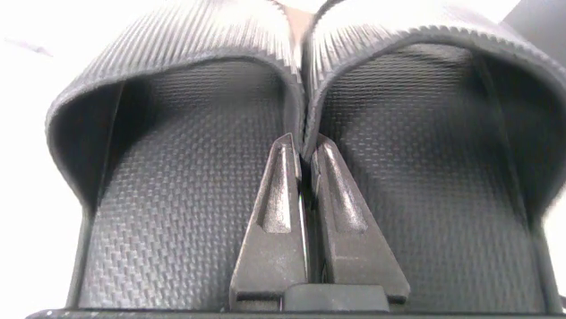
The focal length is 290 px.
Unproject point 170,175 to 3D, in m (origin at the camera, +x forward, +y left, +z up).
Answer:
(0.146, 0.056, -0.008)

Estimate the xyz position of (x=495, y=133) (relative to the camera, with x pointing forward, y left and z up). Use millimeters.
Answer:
(149, -108, 13)

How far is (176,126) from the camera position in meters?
0.16

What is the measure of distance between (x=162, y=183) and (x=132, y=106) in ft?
0.16

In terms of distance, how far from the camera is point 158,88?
0.16m

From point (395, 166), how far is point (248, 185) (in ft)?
0.24

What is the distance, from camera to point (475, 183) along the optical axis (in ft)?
0.46

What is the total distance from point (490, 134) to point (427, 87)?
0.04 m

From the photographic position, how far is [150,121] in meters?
0.16

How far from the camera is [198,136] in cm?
15.5

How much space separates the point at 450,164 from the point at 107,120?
0.568 feet

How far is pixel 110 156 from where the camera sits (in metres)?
0.15

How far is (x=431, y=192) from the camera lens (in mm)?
138

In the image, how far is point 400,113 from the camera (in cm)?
15.3
